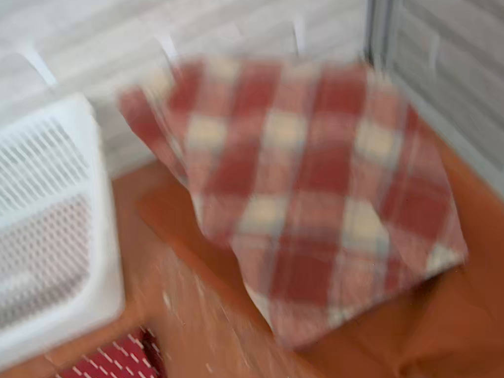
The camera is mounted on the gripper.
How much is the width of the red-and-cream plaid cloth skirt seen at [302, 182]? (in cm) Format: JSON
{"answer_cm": 25}

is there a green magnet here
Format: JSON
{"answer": false}

